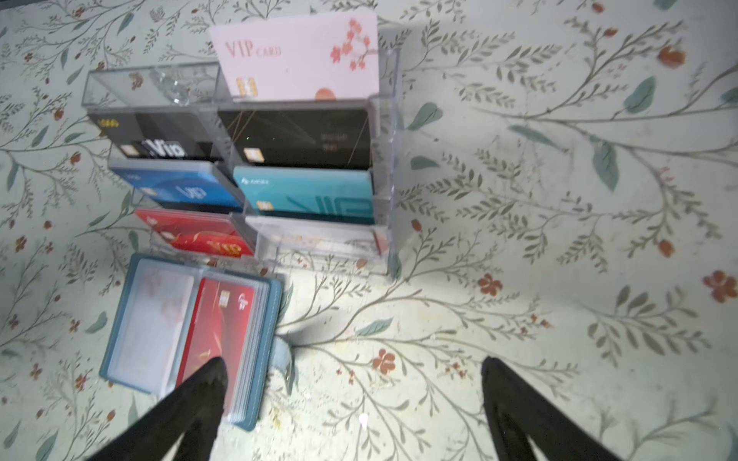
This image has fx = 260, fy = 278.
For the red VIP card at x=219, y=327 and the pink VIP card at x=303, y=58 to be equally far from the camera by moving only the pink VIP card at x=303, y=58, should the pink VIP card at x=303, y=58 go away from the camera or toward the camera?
Away from the camera

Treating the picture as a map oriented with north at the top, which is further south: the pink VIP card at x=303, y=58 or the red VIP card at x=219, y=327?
The red VIP card

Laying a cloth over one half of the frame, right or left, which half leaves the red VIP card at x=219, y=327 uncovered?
Right

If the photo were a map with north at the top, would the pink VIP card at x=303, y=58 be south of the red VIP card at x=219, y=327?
No

